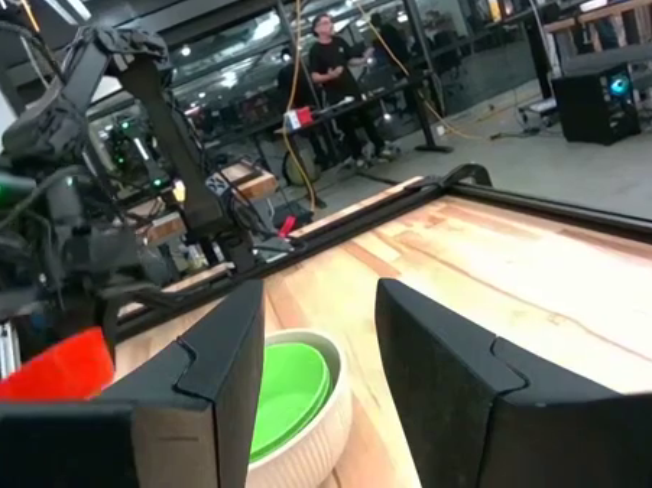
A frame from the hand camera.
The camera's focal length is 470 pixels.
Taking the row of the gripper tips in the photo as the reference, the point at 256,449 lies below it.
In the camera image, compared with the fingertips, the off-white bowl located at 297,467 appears lower.
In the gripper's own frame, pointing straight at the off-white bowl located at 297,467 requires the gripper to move down.
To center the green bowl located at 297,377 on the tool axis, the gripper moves 0.2 cm left and 18.5 cm down.
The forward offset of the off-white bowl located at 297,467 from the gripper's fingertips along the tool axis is 12.4 cm.
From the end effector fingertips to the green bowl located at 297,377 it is 27.9 cm.
